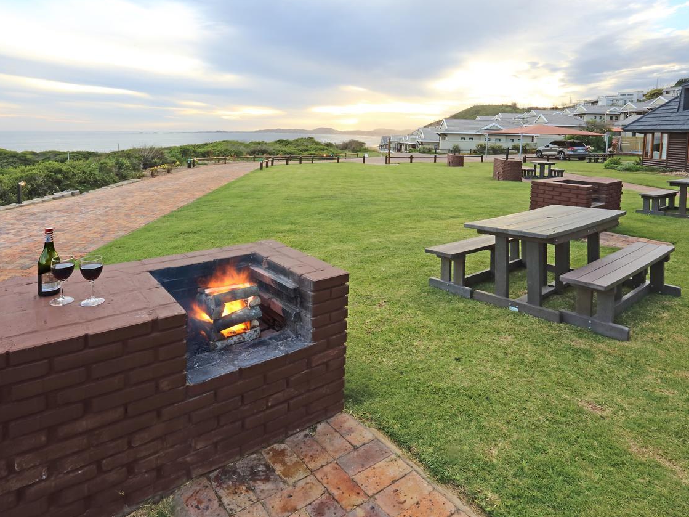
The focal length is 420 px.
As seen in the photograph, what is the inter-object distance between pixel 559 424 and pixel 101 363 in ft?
9.15

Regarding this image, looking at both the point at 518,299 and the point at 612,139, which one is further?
the point at 612,139

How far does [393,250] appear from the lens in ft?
23.6

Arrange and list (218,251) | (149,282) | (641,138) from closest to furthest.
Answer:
(149,282) < (218,251) < (641,138)

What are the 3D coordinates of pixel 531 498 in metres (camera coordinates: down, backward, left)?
(1.26, -2.24, -0.98)

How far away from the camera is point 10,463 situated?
68.4 inches

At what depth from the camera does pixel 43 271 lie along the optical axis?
2.22 m

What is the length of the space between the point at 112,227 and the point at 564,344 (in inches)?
368

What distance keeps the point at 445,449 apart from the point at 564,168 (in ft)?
81.9

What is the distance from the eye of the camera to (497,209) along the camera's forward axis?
11221mm

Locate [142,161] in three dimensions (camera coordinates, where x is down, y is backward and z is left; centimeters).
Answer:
(-625, -2684, 1308)

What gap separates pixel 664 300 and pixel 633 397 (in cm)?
252

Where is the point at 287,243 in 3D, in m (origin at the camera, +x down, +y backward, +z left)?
(-0.28, -7.67, 1.04)

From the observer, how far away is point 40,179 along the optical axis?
52.8ft

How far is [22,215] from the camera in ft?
37.9

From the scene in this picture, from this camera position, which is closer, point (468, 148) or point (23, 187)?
point (23, 187)

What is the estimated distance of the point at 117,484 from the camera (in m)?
2.06

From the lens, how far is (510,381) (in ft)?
11.0

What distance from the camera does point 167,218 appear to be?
408 inches

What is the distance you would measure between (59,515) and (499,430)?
249 cm

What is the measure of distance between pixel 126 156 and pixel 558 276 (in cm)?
3022

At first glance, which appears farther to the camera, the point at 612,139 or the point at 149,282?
the point at 612,139

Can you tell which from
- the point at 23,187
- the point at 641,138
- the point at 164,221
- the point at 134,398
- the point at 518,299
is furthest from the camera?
the point at 641,138
